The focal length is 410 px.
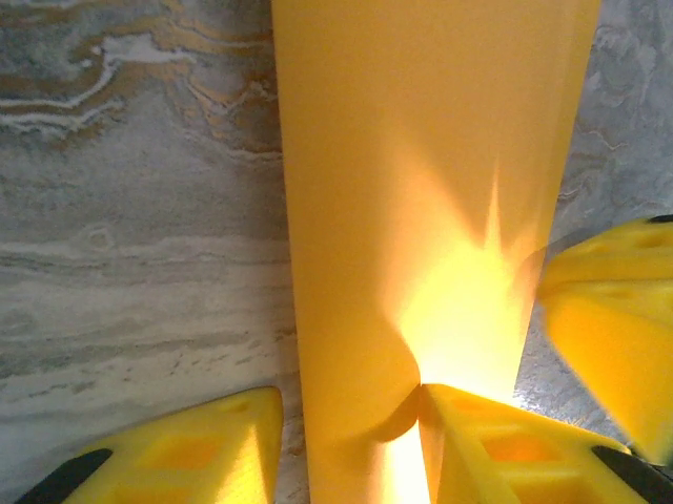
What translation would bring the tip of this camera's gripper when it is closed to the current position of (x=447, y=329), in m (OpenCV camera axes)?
(0.025, -0.016, 0.009)

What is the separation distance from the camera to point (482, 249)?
10.0 centimetres

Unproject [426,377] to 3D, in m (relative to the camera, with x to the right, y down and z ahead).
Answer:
(0.021, 0.031, 0.102)

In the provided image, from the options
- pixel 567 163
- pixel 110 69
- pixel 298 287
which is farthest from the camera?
pixel 567 163

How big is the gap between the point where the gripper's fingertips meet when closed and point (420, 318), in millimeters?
26

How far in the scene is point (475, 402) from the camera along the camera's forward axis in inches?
3.10

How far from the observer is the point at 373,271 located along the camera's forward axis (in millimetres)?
81

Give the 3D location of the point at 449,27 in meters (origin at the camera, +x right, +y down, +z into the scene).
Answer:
(0.019, -0.040, 0.072)

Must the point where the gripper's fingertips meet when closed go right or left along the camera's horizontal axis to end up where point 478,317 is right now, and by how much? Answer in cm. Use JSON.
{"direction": "right", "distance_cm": 3.5}

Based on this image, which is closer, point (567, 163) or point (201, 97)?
point (201, 97)

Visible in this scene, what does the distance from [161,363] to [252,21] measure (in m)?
0.059

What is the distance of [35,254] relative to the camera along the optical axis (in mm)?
57

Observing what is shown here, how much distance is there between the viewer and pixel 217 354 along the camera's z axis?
8.0cm

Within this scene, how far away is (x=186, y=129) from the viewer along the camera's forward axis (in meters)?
0.062

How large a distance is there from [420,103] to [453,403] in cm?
5.7

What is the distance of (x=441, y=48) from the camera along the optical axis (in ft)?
0.240

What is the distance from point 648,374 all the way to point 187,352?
0.309ft

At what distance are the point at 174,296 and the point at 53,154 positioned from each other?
0.028 m

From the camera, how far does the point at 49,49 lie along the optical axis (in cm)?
5.0

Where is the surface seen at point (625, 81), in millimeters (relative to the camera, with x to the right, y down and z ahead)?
(86, -52, 124)

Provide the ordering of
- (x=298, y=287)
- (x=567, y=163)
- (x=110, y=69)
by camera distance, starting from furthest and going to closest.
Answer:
1. (x=567, y=163)
2. (x=298, y=287)
3. (x=110, y=69)

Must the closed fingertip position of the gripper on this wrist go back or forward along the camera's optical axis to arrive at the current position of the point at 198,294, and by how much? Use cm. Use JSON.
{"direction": "back", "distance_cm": 2.0}

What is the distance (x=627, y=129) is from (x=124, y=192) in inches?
5.91

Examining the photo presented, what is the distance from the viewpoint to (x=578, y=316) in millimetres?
99

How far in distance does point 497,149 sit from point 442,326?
0.043 meters

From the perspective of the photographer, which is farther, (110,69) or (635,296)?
(635,296)

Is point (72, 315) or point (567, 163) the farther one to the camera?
point (567, 163)
